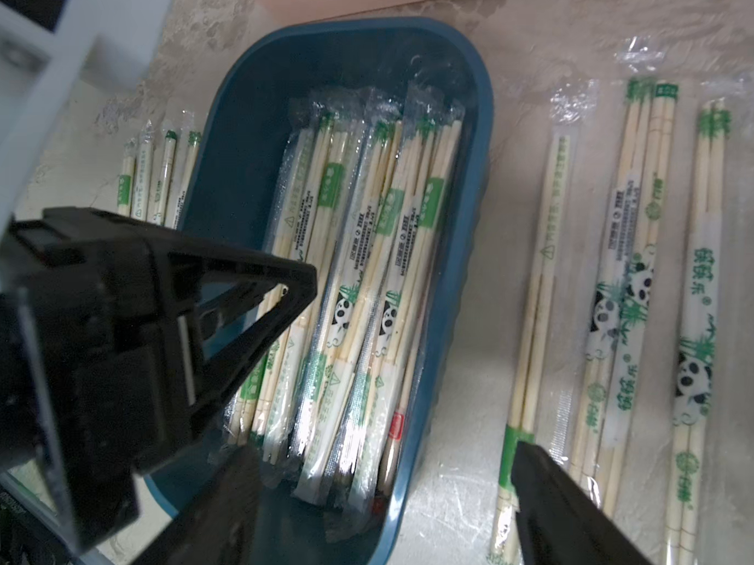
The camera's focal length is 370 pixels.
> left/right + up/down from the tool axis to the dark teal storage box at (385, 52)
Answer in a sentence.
You'd go 3 mm to the left and 94 mm up.
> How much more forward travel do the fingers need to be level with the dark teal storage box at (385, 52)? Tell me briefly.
Around 154 mm forward.
